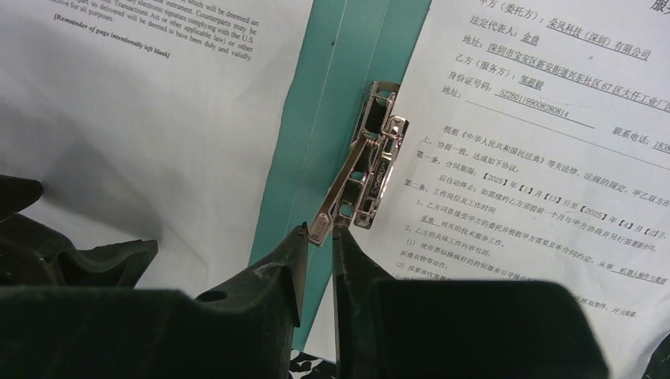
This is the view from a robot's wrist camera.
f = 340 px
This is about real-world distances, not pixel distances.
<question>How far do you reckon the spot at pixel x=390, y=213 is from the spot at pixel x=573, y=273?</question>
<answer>12 cm</answer>
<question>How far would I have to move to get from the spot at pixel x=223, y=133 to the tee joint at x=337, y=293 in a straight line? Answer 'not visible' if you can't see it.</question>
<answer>not visible</answer>
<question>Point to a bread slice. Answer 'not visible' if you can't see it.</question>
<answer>not visible</answer>
